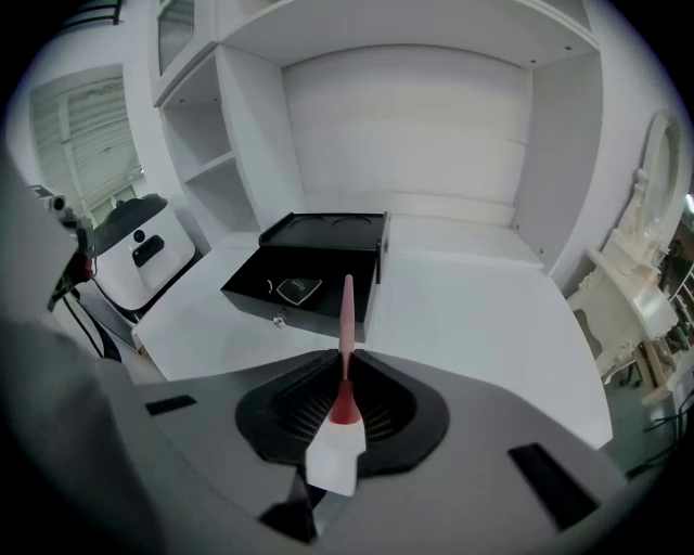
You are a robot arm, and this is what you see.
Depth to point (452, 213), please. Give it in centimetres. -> 43.3 cm, roughly.
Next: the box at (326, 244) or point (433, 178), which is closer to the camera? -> The box at (326, 244), I think.
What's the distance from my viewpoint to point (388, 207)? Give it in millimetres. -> Its depth is about 482 mm.
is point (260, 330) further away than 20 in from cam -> No.
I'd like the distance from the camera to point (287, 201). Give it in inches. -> Looks like 17.4 in.
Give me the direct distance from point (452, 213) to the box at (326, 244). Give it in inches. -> 16.2 in
